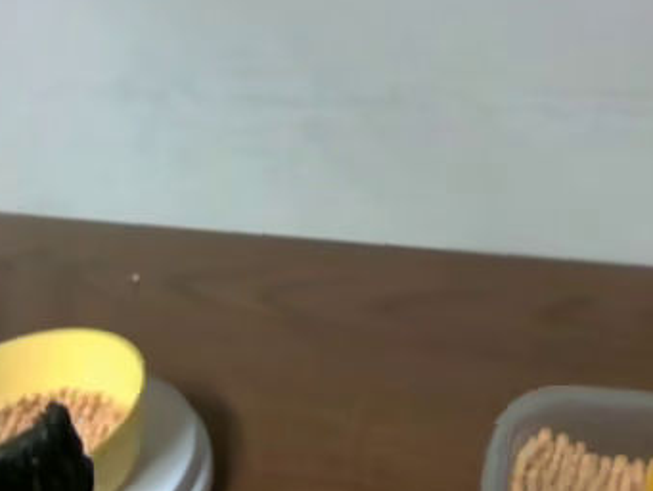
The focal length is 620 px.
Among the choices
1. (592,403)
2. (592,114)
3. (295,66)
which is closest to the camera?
(592,403)

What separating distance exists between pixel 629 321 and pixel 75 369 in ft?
1.298

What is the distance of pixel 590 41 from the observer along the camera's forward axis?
47.6 centimetres

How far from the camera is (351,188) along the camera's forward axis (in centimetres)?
60.5

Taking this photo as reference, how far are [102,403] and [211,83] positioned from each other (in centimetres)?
34.4

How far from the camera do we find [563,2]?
471mm

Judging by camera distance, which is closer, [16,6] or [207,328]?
[207,328]

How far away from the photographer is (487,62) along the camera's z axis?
51.0 cm

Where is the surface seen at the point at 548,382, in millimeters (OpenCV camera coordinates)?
(154, 94, 417)

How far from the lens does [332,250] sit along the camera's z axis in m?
0.622

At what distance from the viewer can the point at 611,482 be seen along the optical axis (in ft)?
0.931

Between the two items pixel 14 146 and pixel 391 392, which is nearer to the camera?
pixel 391 392

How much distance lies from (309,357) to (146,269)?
225 mm

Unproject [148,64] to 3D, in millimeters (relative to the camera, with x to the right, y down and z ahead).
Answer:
(-170, -174, 613)

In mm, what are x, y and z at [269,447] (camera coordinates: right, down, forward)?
(-35, 125, 390)

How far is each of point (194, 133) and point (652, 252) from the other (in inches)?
17.73

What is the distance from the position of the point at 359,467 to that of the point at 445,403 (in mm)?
77

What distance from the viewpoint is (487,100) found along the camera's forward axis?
1.719 feet

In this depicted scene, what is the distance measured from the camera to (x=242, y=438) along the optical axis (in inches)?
15.70

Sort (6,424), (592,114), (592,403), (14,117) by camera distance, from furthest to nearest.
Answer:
(14,117) → (592,114) → (6,424) → (592,403)

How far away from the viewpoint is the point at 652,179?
0.507m

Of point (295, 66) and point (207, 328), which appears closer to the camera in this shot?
point (207, 328)

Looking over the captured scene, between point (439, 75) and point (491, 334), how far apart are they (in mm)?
224
